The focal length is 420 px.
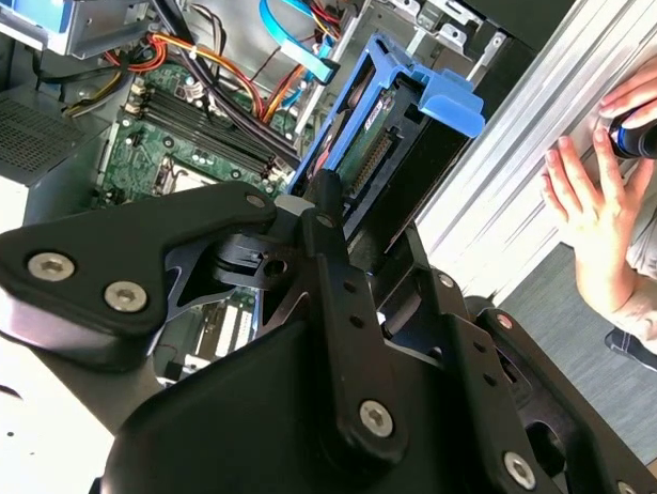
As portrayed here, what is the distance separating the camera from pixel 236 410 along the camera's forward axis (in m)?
0.06

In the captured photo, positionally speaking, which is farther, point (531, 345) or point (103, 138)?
point (103, 138)

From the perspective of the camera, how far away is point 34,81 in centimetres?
40.1

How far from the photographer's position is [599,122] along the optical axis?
44.4 cm

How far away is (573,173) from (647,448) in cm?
265.9

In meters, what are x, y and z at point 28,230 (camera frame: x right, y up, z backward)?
(-0.050, 0.003, -0.069)

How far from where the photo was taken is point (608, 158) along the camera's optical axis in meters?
0.44

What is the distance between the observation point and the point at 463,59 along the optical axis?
12.79 inches

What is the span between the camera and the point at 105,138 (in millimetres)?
427

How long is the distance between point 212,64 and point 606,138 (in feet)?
1.30

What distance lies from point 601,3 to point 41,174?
512 mm

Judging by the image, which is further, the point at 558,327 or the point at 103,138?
the point at 558,327

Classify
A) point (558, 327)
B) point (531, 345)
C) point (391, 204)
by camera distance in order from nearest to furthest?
point (531, 345)
point (391, 204)
point (558, 327)

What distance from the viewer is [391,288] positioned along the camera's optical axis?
13.2 centimetres

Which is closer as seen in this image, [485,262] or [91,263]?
[91,263]

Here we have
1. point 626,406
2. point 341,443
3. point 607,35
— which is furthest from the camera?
point 626,406

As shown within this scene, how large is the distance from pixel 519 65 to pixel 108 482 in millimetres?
280

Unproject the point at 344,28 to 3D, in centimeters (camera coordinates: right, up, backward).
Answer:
(1.0, 13.9, -26.6)

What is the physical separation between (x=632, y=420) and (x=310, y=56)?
8.820 feet

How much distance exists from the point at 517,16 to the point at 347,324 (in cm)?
23.6

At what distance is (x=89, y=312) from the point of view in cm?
6.2

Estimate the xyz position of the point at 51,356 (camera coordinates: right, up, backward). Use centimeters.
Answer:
(-4.2, -1.7, -6.4)

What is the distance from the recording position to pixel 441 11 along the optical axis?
0.25 metres
